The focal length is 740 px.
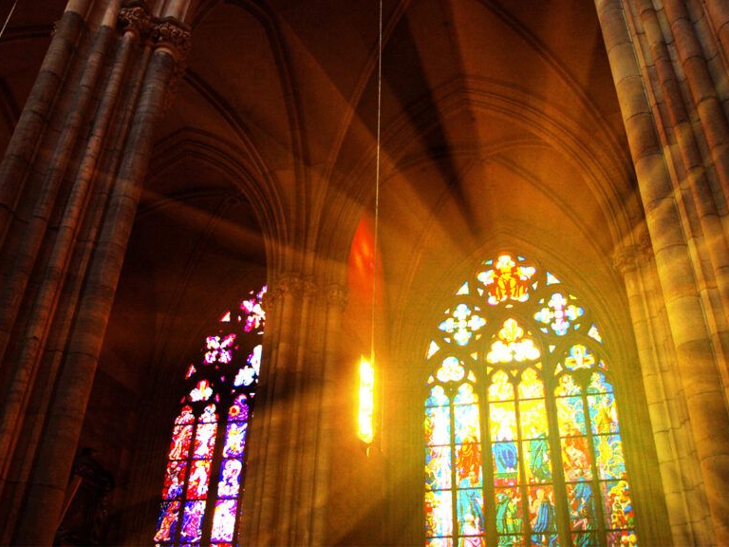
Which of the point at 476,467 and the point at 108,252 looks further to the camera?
the point at 476,467

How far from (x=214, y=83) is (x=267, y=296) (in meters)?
3.96

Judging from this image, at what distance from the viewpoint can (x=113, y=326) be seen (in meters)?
16.6

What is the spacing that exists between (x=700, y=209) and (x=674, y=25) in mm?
1739

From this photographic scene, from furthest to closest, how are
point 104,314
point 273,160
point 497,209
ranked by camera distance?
point 497,209, point 273,160, point 104,314

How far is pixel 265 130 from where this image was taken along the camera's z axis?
13.8m

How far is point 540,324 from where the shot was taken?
15.8 m

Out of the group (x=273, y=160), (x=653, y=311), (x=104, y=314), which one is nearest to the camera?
(x=104, y=314)

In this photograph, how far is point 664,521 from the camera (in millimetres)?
12559

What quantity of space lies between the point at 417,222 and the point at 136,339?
22.7 ft

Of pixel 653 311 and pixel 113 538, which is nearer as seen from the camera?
pixel 653 311

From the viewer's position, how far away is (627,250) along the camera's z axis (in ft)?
40.1

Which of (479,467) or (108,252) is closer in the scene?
(108,252)

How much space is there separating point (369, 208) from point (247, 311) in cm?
412

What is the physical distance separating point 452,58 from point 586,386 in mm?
6907

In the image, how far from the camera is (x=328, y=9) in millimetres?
12471

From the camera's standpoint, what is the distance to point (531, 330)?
1578cm

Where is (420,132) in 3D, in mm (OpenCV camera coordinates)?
(1087, -2711, 14293)

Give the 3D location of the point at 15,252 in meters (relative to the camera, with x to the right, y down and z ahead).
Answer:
(-2.90, -0.18, 6.20)

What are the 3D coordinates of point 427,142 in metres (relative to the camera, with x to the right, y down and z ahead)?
(1.26, -2.61, 14.85)

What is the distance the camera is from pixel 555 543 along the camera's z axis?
13.3 meters

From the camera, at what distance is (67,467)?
225 inches

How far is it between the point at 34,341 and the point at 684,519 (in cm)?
778
